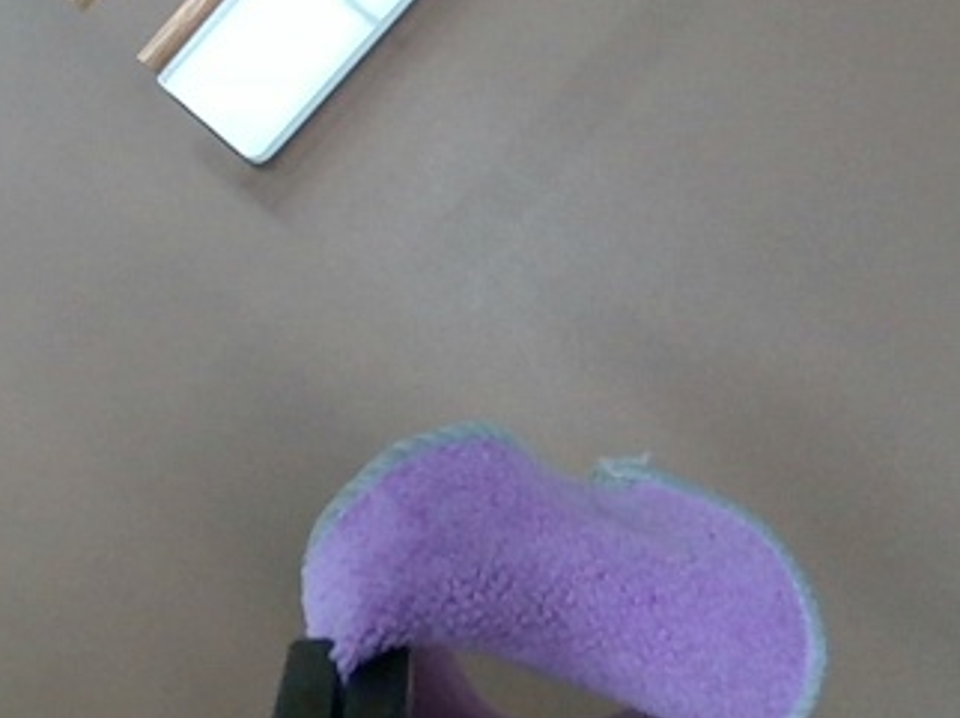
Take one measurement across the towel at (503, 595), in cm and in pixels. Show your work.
Real span ~ 7.5 cm
Edges: (318, 527), (813, 710)
Span in pixels = sqrt((813 - 318)**2 + (710 - 527)**2) = 528 px
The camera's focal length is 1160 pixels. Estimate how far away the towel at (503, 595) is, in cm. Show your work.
Depth = focal length * real span / span in pixels = 1160 * 7.5 / 528 = 16.5 cm
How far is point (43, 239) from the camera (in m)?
0.709
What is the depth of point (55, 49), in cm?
76.3
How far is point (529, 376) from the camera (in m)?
0.572
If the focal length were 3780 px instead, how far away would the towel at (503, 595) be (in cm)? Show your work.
Depth = focal length * real span / span in pixels = 3780 * 7.5 / 528 = 53.7 cm
